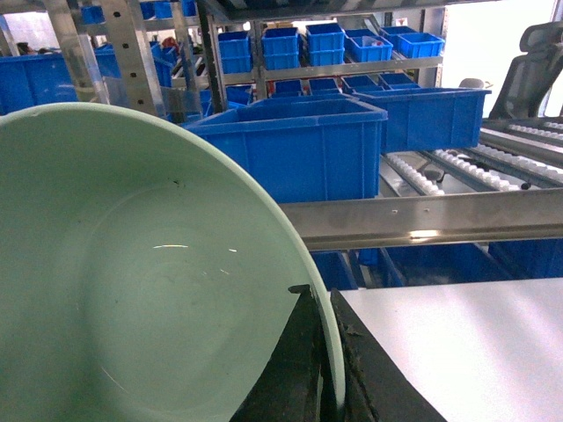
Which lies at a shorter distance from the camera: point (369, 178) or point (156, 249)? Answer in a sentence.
Comparing point (369, 178) with point (156, 249), the nearer to the camera is point (156, 249).
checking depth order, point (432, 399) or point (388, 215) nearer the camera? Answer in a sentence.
Of point (432, 399) and point (388, 215), the lower depth value goes to point (432, 399).
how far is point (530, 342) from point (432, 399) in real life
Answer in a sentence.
Taking depth into account, point (432, 399) and point (530, 342) are 20.7 cm apart.
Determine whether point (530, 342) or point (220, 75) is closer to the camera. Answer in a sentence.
Checking point (530, 342) against point (220, 75), the one with less depth is point (530, 342).
